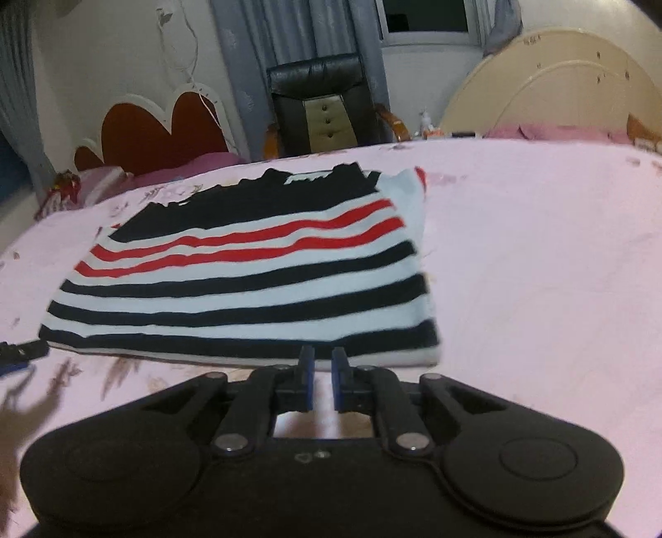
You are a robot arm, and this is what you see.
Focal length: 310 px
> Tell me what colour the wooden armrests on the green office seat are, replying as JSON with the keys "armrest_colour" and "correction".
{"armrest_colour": "orange-brown", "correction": "The office seat is mostly black with a tan centre panel, not green."}
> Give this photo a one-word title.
Bedroom
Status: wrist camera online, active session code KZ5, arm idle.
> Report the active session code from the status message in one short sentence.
The active session code is KZ5.
> How far does the camera sit from the black chair located at (326, 108)? Report lengths in cm.
About 121.1 cm.
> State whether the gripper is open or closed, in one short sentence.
The gripper is slightly open, with a narrow gap between its fingertips.
